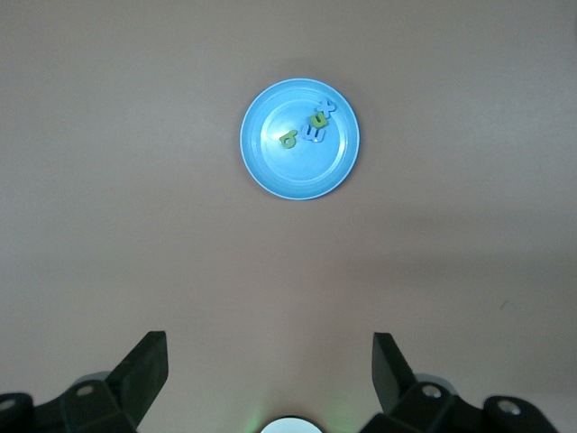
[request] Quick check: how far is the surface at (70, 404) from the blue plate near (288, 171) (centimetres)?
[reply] 53.6 cm
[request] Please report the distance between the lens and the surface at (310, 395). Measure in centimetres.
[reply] 68.3 cm
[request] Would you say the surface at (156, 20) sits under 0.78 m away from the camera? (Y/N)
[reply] Y
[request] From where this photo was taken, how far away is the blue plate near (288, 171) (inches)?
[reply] 24.1 in
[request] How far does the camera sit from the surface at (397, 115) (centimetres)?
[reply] 59.0 cm
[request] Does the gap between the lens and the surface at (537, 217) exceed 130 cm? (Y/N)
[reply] N
